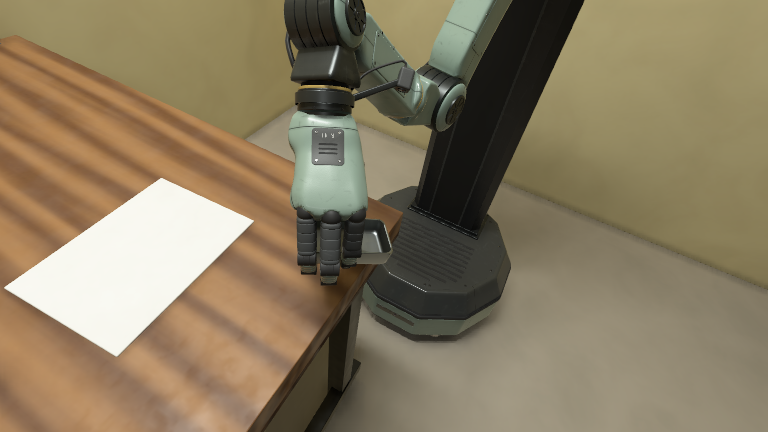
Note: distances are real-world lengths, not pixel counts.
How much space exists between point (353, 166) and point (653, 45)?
4.856 feet

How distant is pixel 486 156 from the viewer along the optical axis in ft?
3.69

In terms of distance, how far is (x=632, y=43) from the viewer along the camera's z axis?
1371 millimetres

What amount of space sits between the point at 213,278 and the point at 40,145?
465 mm

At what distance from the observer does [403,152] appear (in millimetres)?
2066

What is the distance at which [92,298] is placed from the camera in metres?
0.50

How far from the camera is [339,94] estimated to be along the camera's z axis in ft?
1.29

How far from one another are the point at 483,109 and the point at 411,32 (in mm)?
893

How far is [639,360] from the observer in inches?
54.33

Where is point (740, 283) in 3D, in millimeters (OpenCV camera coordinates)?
(1604, 304, 1699)

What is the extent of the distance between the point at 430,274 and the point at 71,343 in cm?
91.9

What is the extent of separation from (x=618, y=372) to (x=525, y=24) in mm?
1212

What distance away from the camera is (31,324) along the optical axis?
47.5 cm

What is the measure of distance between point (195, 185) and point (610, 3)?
4.870 feet

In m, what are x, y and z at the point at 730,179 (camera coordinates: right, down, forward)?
(1.370, -0.144, 1.492)

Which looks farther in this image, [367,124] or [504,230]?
[367,124]

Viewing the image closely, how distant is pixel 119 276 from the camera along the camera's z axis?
530 mm

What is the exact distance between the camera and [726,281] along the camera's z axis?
1697 mm

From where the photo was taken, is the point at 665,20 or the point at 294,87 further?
the point at 294,87

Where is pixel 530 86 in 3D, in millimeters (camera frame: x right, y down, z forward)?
(366, -324, 943)

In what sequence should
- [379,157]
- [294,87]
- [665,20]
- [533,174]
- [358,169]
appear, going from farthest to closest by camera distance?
1. [294,87]
2. [379,157]
3. [533,174]
4. [665,20]
5. [358,169]

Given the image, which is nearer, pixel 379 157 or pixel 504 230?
pixel 504 230

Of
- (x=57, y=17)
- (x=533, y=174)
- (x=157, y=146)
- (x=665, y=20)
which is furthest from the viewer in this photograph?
(x=533, y=174)
